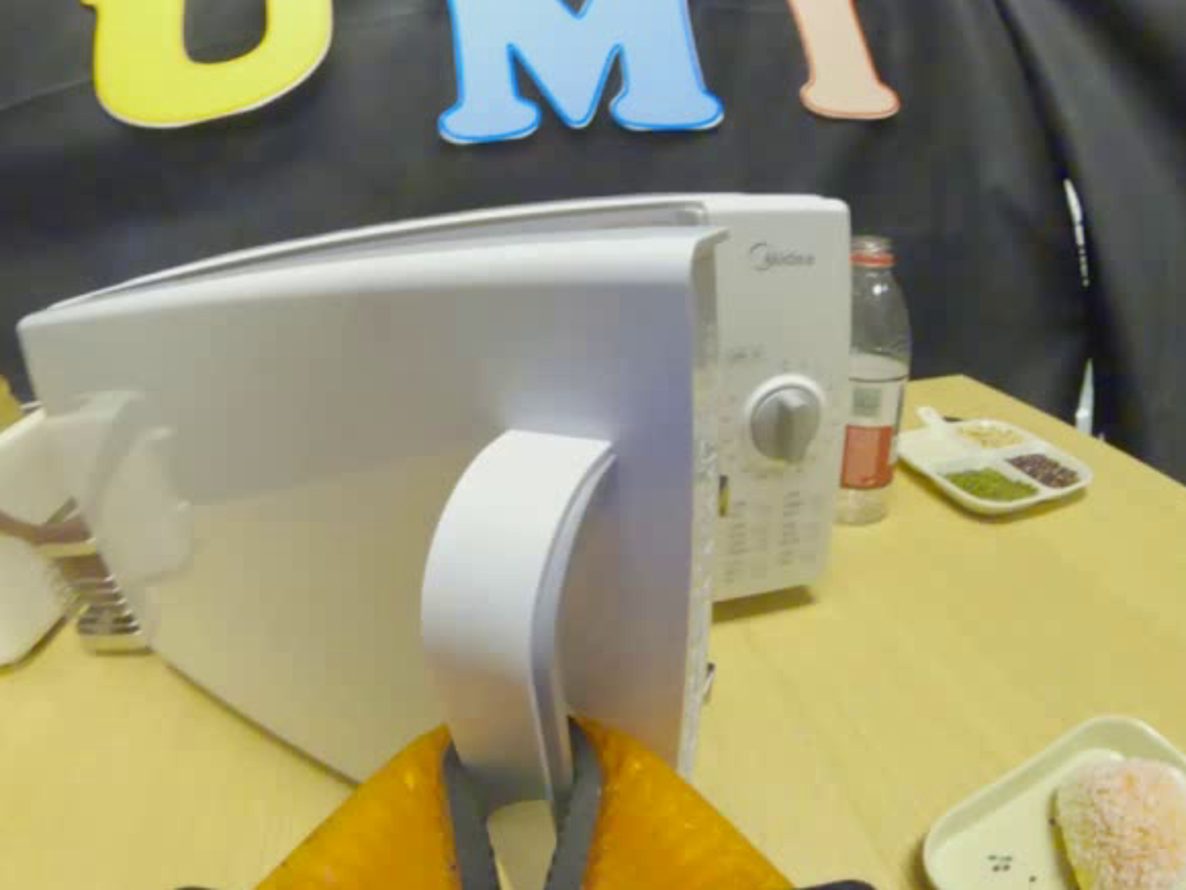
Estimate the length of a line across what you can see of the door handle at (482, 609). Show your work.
Actual span: about 2.4 cm
Edges: (421, 601), (559, 621)
Span in the image = sqrt((559 - 421)^2 + (621 - 601)^2) = 139 px
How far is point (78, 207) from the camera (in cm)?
61.1
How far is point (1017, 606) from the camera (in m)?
0.335
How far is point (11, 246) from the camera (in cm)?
59.2
